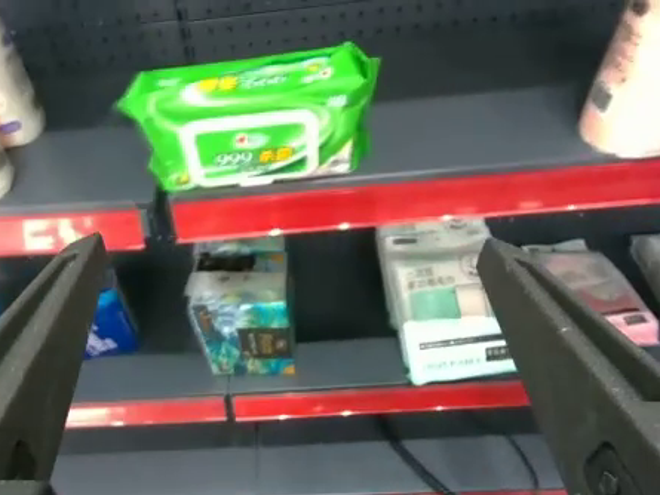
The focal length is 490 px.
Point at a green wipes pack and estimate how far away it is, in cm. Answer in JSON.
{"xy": [251, 120], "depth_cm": 40.3}
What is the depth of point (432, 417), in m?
1.10
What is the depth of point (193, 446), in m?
1.10
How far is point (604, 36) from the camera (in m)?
0.59
